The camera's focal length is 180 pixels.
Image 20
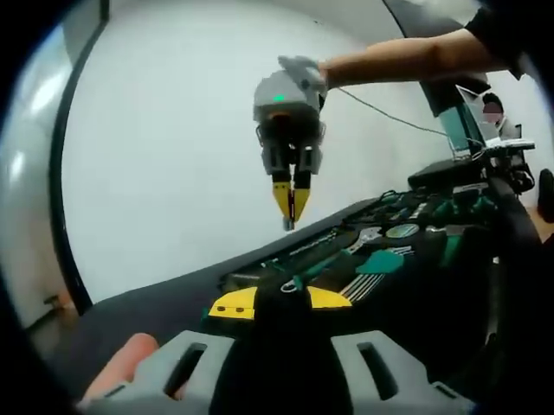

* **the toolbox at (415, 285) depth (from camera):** 4.3in
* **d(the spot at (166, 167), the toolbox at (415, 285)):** 23.5in
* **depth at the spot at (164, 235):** 17.5in
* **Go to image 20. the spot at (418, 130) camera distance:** 53.0in
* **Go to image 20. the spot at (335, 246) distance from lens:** 10.9in
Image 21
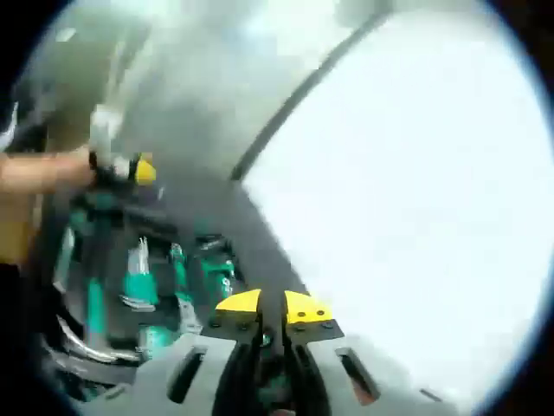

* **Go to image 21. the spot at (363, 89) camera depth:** 20.0in
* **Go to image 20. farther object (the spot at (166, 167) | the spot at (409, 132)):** The spot at (409, 132)
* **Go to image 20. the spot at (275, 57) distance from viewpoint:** 27.4in
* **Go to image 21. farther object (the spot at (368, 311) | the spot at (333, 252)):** The spot at (333, 252)
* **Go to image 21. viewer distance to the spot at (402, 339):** 10.8in
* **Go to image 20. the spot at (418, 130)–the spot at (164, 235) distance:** 83.3in
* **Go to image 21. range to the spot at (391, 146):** 16.4in
